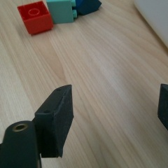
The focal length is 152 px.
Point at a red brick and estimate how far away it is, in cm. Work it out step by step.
Location: (35, 17)
Opposite edges: (23, 21), (49, 12)
Size in the image = √((49 − 23)² + (21 − 12)²) = 28 px
Actual size ≈ 3.1 cm
Distance from the camera = focal length × actual size / size in the image = 152 × 3.1 / 28 = 16.8 cm
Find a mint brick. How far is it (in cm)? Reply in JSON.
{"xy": [61, 11], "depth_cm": 18.8}
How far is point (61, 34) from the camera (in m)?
0.193
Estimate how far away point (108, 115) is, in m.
0.140
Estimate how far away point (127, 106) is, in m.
0.146
